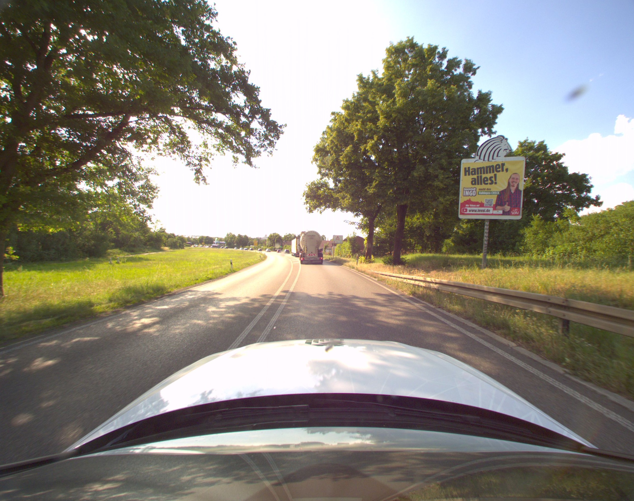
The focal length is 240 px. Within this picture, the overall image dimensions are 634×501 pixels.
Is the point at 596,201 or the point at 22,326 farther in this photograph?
the point at 596,201

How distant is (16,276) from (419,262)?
3022 cm

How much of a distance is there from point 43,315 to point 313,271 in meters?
13.3

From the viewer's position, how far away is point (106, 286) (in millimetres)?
9883

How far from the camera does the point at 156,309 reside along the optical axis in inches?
258

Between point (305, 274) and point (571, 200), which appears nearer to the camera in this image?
point (305, 274)

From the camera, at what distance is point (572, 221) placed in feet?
74.4

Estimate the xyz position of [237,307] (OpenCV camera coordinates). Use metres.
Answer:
(-2.28, 1.57, 6.48)

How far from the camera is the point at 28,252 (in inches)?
1175

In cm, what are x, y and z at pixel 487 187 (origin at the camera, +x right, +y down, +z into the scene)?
(759, -278, 1082)

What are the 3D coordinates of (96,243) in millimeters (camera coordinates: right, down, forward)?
(-42826, -1105, 45049)

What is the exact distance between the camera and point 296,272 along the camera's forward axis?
16.8m

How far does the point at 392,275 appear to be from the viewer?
1156 centimetres

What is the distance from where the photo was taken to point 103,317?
5862 mm

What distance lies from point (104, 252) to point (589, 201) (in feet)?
260

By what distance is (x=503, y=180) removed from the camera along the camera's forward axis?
10.6m

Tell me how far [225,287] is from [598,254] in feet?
80.9

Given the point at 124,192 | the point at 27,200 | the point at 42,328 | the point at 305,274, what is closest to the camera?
the point at 42,328

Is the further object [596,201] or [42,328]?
[596,201]

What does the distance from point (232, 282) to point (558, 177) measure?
39.2 meters

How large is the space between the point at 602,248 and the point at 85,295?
29.4 metres

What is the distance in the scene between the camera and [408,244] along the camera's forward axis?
31.7 metres

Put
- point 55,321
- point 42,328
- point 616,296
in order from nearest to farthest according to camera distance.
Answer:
point 616,296
point 42,328
point 55,321
